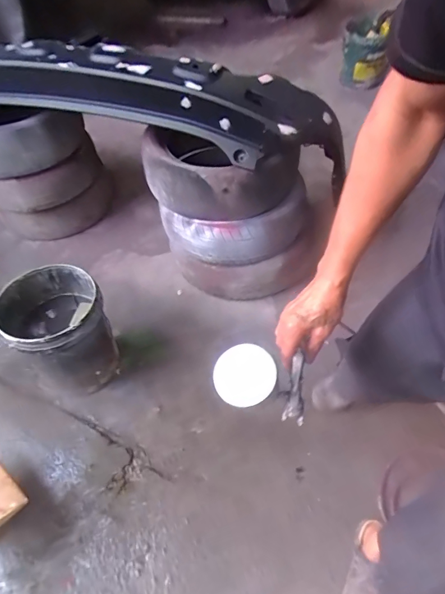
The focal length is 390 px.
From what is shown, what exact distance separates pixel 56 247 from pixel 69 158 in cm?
38.1

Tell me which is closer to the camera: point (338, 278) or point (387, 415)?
point (338, 278)

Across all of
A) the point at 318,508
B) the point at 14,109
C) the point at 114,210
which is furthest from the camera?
the point at 114,210

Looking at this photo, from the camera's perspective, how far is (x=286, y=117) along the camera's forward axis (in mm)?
1160

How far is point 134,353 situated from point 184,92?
2.745 feet

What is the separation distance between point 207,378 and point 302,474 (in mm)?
432

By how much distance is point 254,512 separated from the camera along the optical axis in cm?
106.6

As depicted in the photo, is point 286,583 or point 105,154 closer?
point 286,583

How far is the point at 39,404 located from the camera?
1306 mm

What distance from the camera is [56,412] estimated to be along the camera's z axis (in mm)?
1280

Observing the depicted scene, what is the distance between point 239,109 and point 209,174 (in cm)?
18.8

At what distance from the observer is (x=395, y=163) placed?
1.477 feet

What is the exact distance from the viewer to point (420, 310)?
59.4cm

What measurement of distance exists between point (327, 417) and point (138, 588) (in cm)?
71.3

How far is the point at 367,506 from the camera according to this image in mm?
1057

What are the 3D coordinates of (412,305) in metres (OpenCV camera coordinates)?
(0.289, 0.015, 0.602)

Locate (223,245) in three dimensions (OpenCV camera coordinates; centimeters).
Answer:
(0.3, -16.9, 132.5)

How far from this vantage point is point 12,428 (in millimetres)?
1221

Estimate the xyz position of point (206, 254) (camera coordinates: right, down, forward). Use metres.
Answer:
(-0.056, -0.147, 1.396)

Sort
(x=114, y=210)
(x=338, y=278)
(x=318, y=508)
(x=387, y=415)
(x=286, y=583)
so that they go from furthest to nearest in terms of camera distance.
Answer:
1. (x=114, y=210)
2. (x=387, y=415)
3. (x=318, y=508)
4. (x=286, y=583)
5. (x=338, y=278)

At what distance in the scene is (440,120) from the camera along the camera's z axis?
1.383 feet

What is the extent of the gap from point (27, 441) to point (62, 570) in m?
0.40

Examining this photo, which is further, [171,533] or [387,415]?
[387,415]
